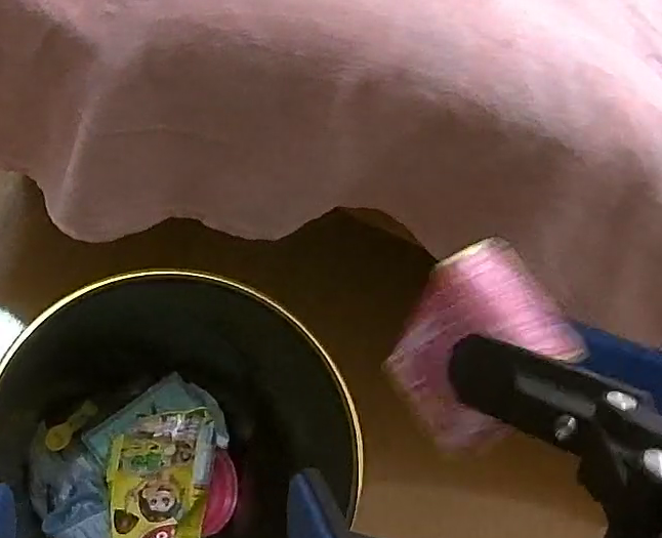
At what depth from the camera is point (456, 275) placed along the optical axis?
0.176m

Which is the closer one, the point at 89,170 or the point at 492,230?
the point at 89,170

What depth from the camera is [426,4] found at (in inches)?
12.20

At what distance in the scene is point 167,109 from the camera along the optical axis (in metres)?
0.327

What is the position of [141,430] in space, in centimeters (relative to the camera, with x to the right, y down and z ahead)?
(-15.7, 13.7, 50.2)

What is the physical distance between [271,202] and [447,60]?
150 mm

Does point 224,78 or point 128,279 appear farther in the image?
point 128,279

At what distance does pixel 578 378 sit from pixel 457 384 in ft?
0.110

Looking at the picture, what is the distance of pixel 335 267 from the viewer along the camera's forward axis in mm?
726

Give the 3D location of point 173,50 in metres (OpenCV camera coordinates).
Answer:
(-0.073, -0.110, 0.296)

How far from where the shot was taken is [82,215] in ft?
1.314

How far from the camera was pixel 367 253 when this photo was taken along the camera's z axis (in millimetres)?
752

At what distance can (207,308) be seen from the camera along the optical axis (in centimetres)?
43.1

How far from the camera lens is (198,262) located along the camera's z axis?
66.0 centimetres

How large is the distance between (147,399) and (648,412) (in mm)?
467

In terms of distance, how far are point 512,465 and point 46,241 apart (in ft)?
1.969

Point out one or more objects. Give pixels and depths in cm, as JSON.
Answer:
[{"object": "yellow-green wrapper", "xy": [153, 497], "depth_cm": 48.3}, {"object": "black bin", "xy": [332, 384], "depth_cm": 41.0}]

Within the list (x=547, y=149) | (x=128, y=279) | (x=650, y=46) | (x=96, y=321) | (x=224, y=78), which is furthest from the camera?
(x=650, y=46)
